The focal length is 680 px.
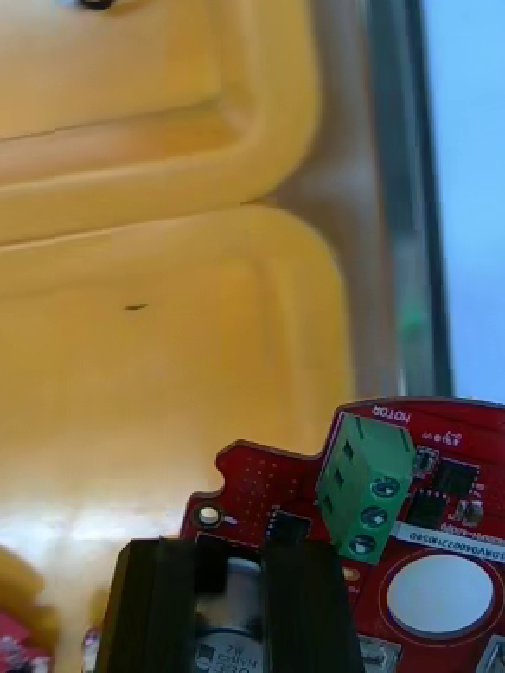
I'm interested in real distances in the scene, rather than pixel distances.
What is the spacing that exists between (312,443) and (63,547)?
0.477 ft

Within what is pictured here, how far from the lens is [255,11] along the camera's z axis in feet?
0.499

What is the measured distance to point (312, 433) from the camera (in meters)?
0.203

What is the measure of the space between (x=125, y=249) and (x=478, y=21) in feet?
0.467

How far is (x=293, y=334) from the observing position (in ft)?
0.622

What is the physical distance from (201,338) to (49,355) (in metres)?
0.058

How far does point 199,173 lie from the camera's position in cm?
16.8

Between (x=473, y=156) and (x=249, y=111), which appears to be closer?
(x=249, y=111)

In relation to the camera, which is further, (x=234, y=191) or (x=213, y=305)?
(x=213, y=305)

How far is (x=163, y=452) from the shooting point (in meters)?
0.280

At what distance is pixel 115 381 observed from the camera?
0.265m

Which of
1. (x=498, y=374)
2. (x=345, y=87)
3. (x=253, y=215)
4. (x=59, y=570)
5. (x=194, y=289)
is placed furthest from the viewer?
(x=59, y=570)

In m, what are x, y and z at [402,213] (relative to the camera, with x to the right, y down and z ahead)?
(0.050, -0.041, 0.225)

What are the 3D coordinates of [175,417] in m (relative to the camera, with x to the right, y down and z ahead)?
(-0.030, 0.031, 0.274)

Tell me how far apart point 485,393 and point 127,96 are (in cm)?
17.9

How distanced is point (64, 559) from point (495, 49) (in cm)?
26.2

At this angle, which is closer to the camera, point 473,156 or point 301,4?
point 301,4

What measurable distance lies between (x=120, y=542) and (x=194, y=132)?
183 mm

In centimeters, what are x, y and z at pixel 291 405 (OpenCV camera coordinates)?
(1.1, 1.9, 20.2)

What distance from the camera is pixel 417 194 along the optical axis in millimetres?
230

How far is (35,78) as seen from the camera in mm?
215

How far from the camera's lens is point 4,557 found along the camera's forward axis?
0.973ft

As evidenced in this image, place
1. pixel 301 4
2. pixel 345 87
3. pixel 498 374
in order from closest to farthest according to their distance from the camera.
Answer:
pixel 301 4
pixel 345 87
pixel 498 374
